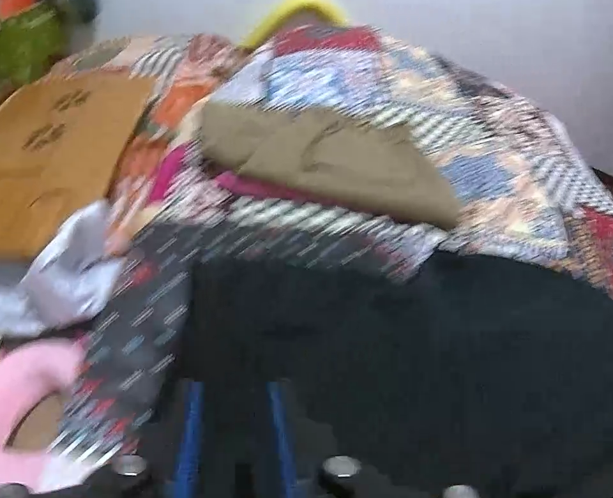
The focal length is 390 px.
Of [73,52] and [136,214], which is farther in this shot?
[73,52]

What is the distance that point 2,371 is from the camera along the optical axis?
34.1 cm

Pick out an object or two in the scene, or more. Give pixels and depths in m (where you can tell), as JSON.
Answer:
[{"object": "pants", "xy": [427, 341], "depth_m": 0.267}, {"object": "flat cardboard box", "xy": [31, 163], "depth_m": 0.499}, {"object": "pink ring cushion", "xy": [12, 412]}, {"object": "folded olive garment", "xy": [331, 163], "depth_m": 0.451}]

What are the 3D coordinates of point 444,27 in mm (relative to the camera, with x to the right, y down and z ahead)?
(641, -974, 1464)

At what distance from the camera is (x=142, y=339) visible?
9.05 inches

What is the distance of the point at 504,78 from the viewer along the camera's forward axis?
63.95 inches

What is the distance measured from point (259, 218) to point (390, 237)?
0.452 feet

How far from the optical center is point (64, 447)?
0.157 metres

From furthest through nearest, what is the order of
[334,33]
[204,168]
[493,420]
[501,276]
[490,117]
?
[334,33]
[490,117]
[204,168]
[501,276]
[493,420]

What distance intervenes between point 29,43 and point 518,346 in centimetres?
159.4

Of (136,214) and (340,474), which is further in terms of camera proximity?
(136,214)

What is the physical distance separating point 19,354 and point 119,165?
0.319 meters

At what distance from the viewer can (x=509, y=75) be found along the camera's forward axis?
1611 mm

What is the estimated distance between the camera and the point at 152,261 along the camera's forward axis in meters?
0.277

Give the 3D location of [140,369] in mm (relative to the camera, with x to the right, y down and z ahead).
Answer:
(-99, 72, 214)

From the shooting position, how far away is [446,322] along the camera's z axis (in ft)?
0.931

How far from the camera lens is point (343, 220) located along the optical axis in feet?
1.393

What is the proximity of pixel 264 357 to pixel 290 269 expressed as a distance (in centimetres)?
7.3
